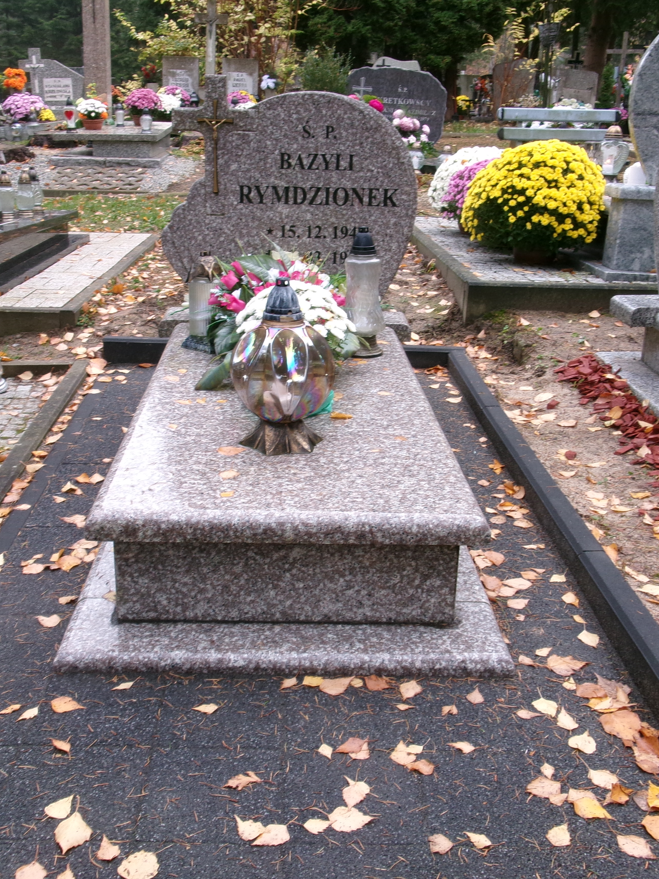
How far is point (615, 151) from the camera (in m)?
4.92
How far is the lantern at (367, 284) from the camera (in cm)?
284.3
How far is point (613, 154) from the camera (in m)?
4.92
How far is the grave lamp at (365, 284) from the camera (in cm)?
284.3
